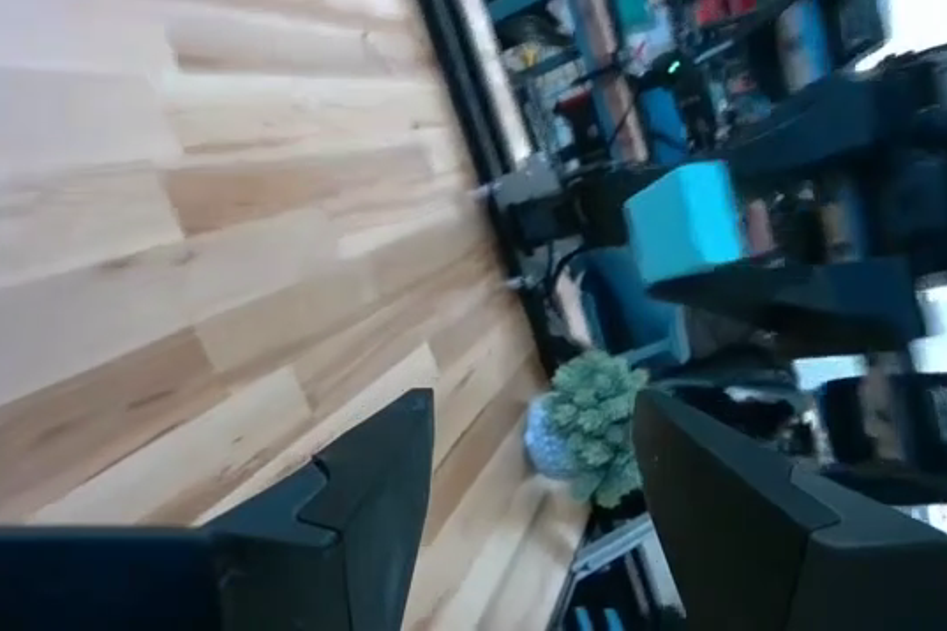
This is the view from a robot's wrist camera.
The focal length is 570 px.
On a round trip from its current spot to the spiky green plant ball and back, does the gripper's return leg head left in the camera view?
yes
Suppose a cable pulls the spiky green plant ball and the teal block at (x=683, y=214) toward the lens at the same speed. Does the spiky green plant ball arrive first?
no
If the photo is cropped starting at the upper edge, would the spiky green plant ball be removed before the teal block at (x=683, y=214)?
no
